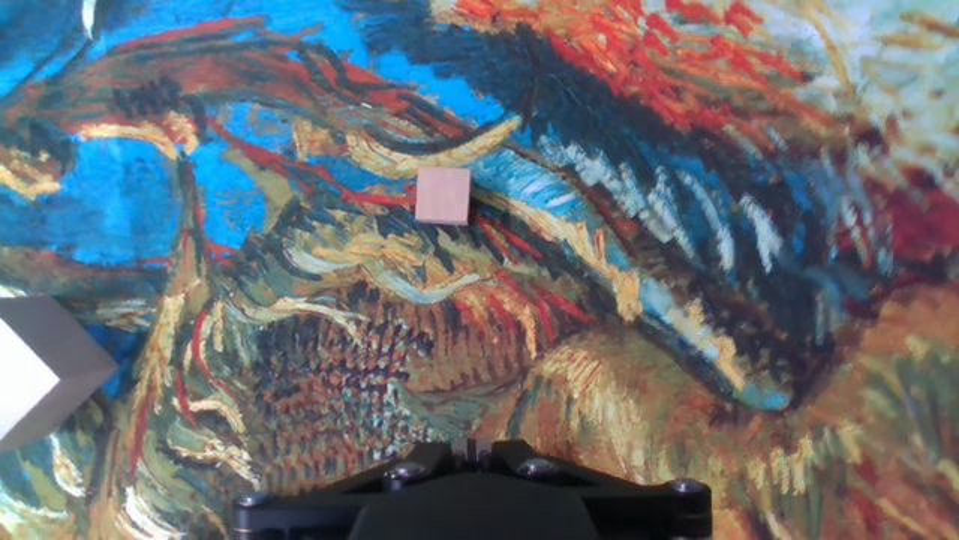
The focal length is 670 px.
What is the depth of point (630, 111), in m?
0.406
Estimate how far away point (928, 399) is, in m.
0.407
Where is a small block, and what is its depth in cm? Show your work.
Position in the image: (444, 182)
Edges: (442, 168), (442, 224)
Span in pixels = 224 - 168 = 56 px
Real span: about 3.1 cm
Depth = focal length * real span / span in pixels = 670 * 3.1 / 56 = 37.1 cm
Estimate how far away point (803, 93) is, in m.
0.407
